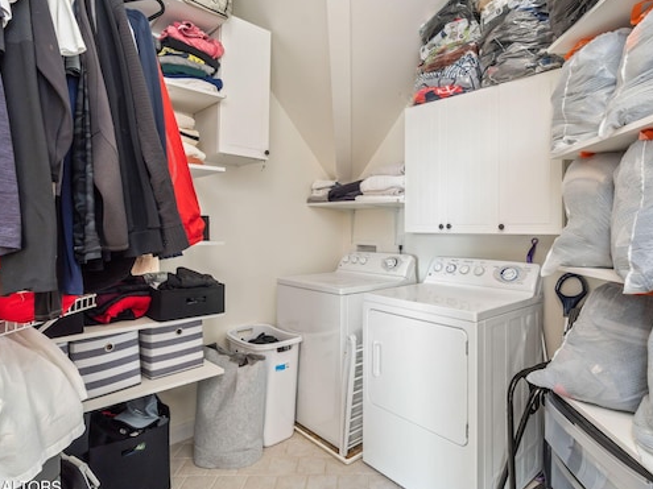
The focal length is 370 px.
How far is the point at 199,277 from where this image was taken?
212cm

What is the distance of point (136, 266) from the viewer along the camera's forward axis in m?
1.12

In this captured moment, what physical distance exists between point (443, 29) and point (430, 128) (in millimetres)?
581

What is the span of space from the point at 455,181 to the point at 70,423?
6.06 ft

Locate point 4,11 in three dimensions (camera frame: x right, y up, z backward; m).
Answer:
(-0.62, 0.45, -0.76)

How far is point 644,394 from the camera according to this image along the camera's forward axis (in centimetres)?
100

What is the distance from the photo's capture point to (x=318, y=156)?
9.47ft

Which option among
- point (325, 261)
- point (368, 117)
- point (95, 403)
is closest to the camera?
point (95, 403)

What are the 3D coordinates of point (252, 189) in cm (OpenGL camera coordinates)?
(-50, 39, -263)

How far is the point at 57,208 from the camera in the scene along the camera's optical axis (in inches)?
34.3

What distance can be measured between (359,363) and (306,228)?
1.17 meters

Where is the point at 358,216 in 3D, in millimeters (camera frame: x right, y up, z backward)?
(278, 236, -3042)

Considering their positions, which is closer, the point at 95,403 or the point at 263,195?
the point at 95,403

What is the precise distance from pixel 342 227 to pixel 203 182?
3.92ft

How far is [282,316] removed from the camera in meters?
2.62

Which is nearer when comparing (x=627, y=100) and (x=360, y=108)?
(x=627, y=100)

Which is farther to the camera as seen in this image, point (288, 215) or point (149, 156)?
point (288, 215)

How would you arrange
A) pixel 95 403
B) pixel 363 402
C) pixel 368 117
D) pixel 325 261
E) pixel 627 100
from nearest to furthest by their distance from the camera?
pixel 627 100, pixel 95 403, pixel 363 402, pixel 368 117, pixel 325 261

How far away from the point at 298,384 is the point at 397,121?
6.44 feet

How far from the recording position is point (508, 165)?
171cm

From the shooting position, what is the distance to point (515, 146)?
1.67m

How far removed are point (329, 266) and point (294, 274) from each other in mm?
332

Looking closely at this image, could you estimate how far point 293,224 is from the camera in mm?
2854
